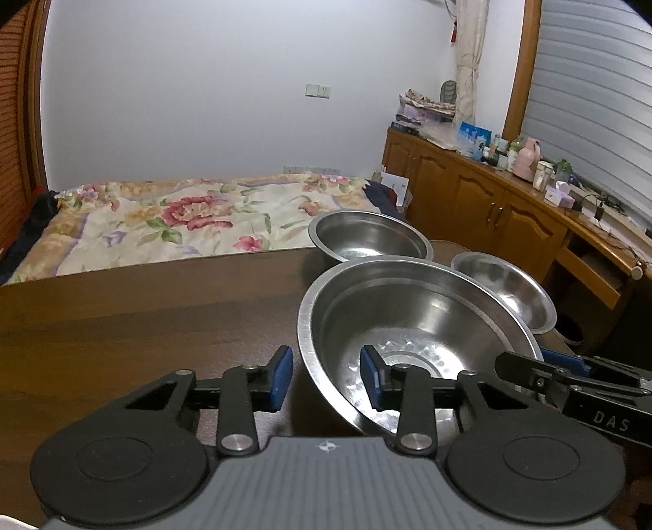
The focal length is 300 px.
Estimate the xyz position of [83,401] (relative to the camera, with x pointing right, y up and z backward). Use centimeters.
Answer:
(-17.4, -8.3, -14.7)

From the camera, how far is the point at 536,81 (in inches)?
47.79

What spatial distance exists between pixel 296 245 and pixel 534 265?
100.9 cm

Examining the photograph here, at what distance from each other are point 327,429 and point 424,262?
0.153m

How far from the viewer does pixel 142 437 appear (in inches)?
2.04

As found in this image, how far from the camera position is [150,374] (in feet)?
0.601

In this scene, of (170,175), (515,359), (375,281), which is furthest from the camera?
(170,175)

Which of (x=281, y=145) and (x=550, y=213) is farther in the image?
(x=281, y=145)

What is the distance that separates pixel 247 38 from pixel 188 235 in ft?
4.716

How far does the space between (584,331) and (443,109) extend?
164.0cm

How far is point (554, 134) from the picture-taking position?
1231 millimetres

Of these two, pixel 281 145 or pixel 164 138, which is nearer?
pixel 164 138

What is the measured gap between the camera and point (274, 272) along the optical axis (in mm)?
304

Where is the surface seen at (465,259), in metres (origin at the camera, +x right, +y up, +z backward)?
(0.149, 0.026, -0.313)

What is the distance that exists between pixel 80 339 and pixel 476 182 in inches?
63.27

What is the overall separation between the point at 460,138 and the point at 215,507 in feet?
6.381

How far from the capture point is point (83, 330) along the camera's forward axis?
7.66 inches

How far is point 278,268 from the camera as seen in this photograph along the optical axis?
310 mm

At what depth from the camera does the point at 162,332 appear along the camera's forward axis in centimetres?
21.6

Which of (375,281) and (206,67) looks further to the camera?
(206,67)

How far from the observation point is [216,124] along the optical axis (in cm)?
162.6

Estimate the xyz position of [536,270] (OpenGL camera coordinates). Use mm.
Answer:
(889, 53, -1093)

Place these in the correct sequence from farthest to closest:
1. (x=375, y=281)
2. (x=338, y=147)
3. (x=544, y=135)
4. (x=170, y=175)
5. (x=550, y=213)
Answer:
(x=338, y=147) > (x=170, y=175) > (x=544, y=135) > (x=550, y=213) > (x=375, y=281)
